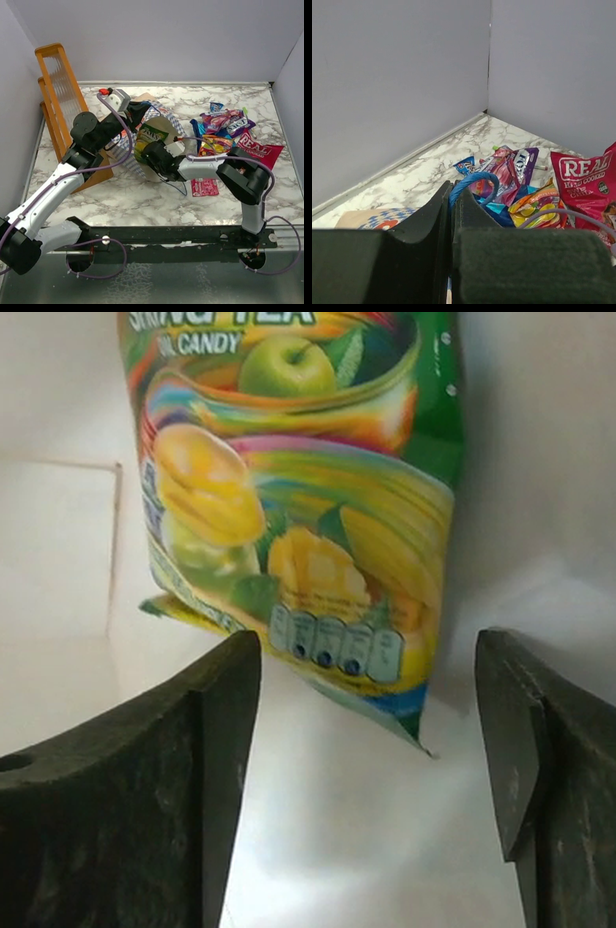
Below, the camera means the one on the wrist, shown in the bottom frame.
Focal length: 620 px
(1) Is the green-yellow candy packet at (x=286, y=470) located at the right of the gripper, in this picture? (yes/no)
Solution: no
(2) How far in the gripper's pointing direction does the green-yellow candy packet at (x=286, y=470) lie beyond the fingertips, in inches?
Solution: about 1.1 inches
